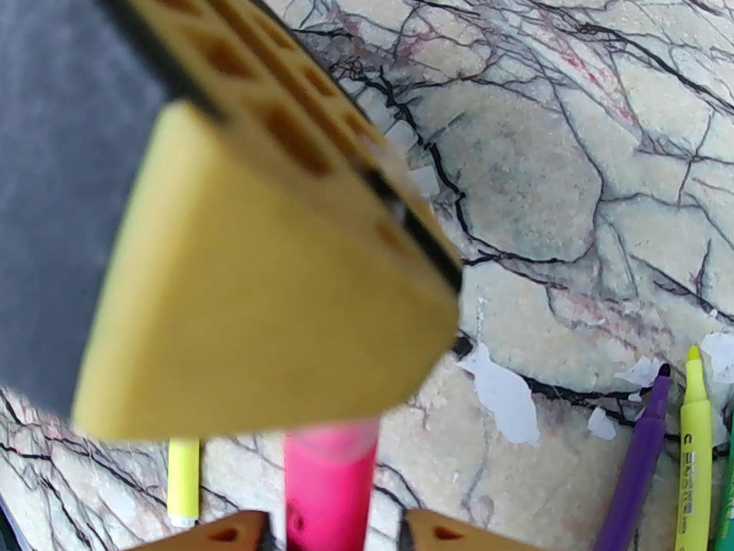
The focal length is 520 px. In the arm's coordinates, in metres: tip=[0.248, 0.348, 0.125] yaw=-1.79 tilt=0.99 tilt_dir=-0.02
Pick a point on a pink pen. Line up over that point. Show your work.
Pink pen: at (334, 470)
Going straight down, the gripper lands at: (350, 493)
Error right in the picture ≈ 0.001 m
Error up in the picture ≈ 0.004 m
Picture right, in the arm's axes = (cos(yaw), sin(yaw)) = (cos(-1.79), sin(-1.79)) = (-0.217, -0.976)
Picture up, in the arm's axes = (-sin(yaw), cos(yaw)) = (0.976, -0.217)
Move = error right × picture right + error up × picture up = 0.001 × (-0.217, -0.976) + 0.004 × (0.976, -0.217) = (0.004, -0.002) m
Goal = tip + move = (0.248, 0.348) + (0.004, -0.002) = (0.252, 0.346) m
Distance to move = √(0.004² + (-0.002)²) = 0.004 m
Already lined up (within 0.02 m)? 0.004 < 0.02, so yes
